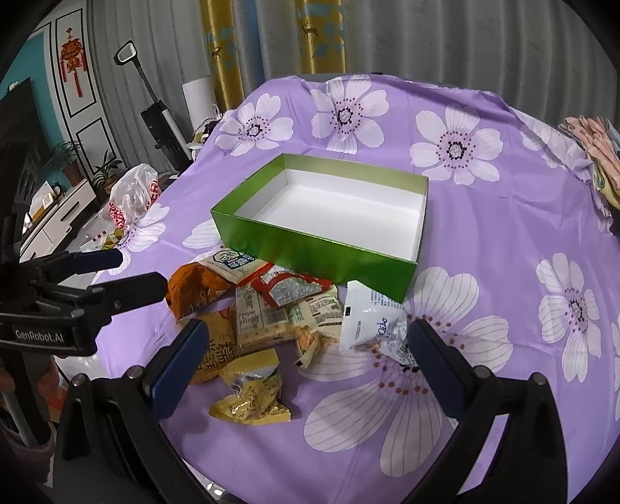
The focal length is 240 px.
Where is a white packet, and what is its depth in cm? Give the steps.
Pixel: (371, 314)
Opposite edges: (343, 314), (397, 321)
Span in pixels = √((397 − 343)² + (321 − 314)²) = 54 px
Actual span ≈ 5.1 cm
Distance = focal length × actual span ÷ span in pixels = 240 × 5.1 ÷ 54 = 22.7 cm
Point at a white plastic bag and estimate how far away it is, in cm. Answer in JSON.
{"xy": [136, 191], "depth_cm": 68.8}
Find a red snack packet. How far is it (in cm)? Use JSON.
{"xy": [281, 286], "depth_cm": 25.5}
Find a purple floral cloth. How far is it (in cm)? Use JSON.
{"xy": [494, 245], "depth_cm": 30.1}
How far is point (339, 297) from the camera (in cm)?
27.9
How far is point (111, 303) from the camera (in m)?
0.084
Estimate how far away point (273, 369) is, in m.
0.185
